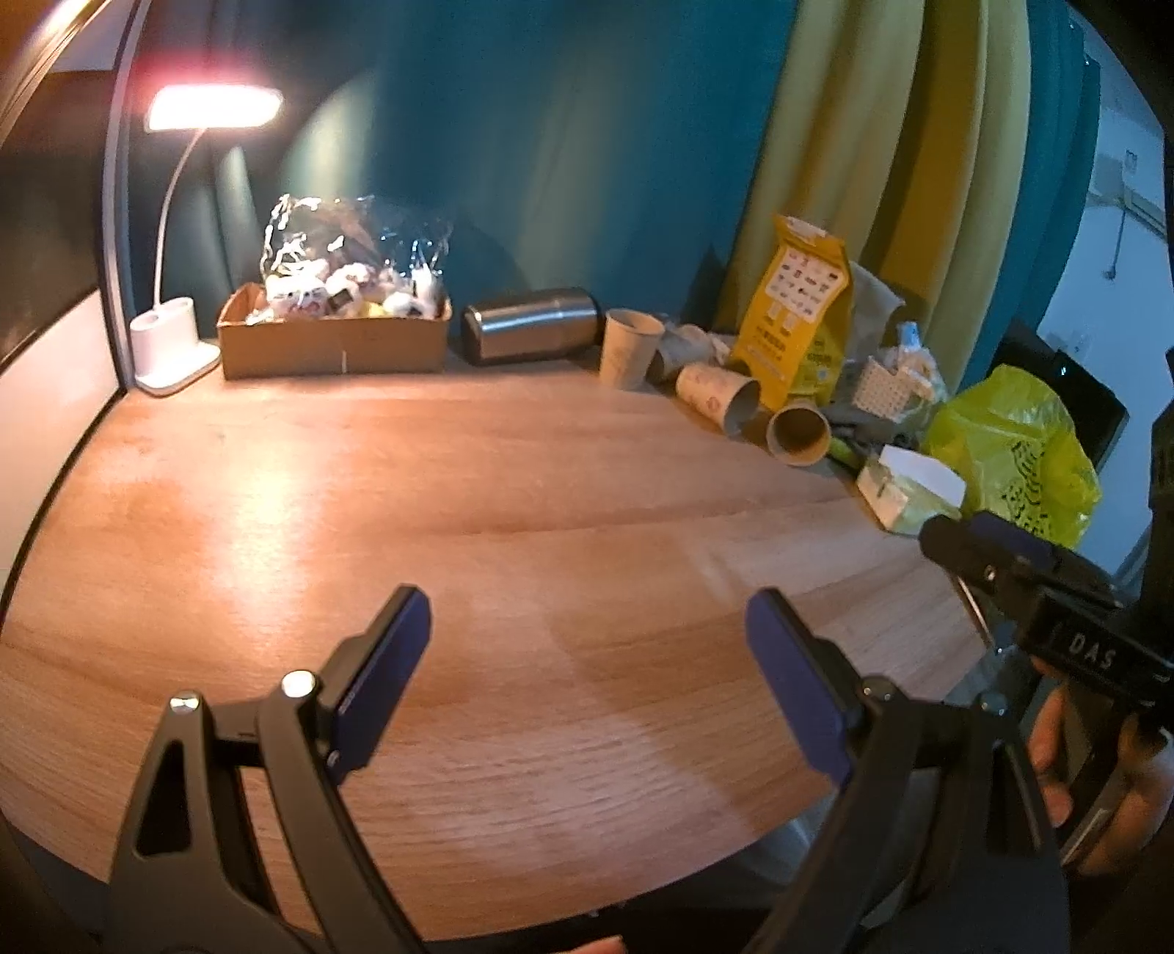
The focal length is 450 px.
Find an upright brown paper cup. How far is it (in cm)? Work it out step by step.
Position in the image: (626, 347)
Opposite edges: (602, 346), (654, 354)
Span in pixels = √((654 - 602)² + (354 - 346)²) = 53 px
True span ≈ 6.1 cm
Distance = focal length · true span / span in pixels = 450 · 6.1 / 53 = 51.8 cm
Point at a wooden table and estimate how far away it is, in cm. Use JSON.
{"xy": [470, 514], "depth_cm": 31.7}
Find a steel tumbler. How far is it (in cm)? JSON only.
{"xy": [533, 323], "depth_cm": 49.3}
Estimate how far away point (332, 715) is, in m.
0.064
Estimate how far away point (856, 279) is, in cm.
54.2
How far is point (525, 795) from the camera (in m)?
0.176
